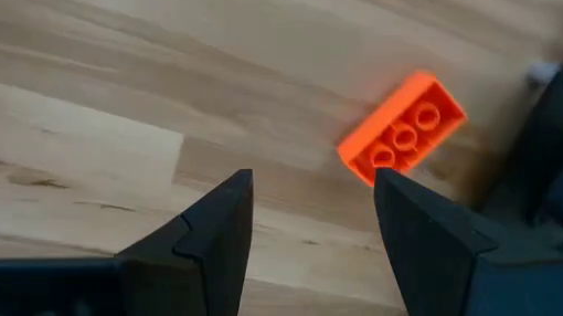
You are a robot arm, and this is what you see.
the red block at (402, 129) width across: 3.7 centimeters.
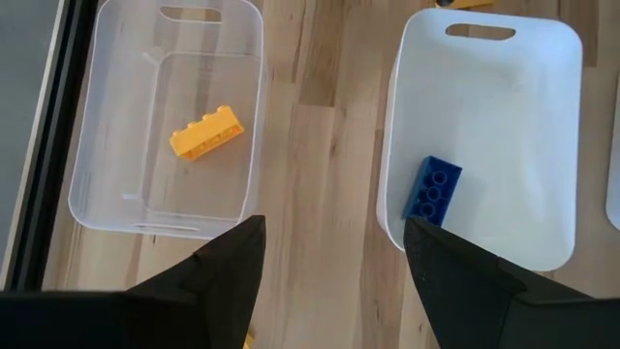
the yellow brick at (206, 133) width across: 3.1 centimeters.
